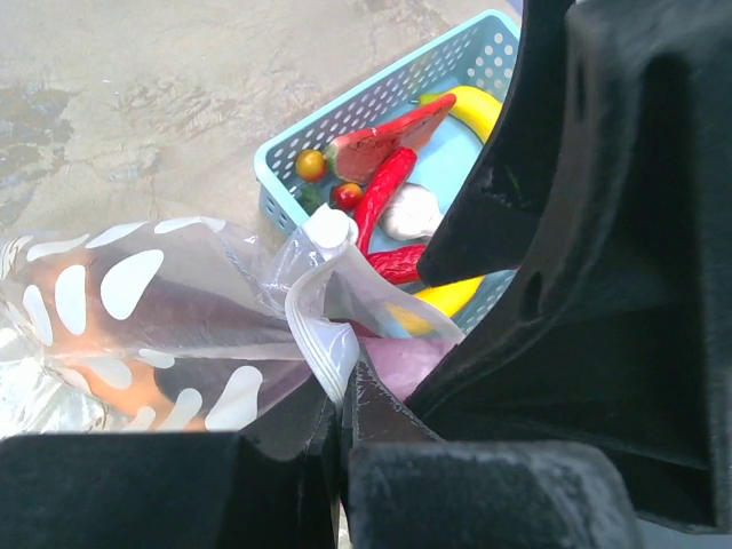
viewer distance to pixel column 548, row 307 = 69 millimetres.
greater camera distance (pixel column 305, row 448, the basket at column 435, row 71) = The basket at column 435, row 71.
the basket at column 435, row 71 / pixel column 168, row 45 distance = 240 millimetres.
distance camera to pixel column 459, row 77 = 466 millimetres.
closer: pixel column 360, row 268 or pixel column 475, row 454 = Pixel column 475, row 454.
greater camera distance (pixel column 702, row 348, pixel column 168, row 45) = Pixel column 168, row 45.
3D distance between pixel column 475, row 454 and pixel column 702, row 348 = 48 millimetres.
